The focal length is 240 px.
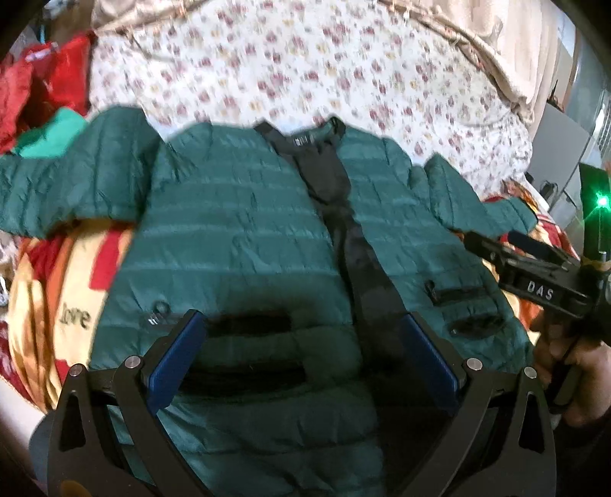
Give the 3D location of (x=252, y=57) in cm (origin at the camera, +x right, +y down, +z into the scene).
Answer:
(-11.5, -44.0, 39.6)

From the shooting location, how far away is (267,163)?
13.65 inches

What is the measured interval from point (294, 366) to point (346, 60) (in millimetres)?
601

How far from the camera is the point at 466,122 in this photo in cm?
52.2

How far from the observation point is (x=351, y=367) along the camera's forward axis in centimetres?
15.7

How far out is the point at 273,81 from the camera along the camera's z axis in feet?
1.377

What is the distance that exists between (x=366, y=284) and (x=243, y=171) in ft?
0.751

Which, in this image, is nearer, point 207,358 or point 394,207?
point 207,358

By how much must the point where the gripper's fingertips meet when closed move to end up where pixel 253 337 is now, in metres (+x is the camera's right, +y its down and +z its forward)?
(-0.035, 0.028, 0.029)

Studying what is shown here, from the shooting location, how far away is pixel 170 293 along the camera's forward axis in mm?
161

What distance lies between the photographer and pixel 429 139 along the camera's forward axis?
0.507 meters

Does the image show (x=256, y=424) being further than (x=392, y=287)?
No

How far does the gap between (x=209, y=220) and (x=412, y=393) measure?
0.244 meters

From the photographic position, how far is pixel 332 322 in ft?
0.599

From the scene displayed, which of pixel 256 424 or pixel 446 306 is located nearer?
pixel 256 424

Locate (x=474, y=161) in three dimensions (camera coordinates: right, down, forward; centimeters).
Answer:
(51.8, -26.8, 53.5)

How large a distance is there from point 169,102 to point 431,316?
0.615 meters

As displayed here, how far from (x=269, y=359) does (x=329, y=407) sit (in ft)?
0.178

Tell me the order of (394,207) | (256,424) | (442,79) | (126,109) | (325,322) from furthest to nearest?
(442,79) → (394,207) → (126,109) → (325,322) → (256,424)

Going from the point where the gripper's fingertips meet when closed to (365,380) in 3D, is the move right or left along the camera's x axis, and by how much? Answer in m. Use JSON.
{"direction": "right", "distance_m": 0.047}

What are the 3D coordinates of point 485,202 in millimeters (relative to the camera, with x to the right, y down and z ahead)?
(513, -135, 505)

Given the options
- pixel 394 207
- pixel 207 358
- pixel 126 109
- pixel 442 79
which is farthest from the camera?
pixel 442 79

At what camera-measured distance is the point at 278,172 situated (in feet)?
1.114

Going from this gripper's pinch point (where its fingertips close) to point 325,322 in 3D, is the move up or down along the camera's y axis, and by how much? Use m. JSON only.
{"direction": "down", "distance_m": 0.022}

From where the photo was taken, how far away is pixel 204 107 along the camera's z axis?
41.1cm

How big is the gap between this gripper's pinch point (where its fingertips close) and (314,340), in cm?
5.1

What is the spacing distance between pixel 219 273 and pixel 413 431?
0.200 m
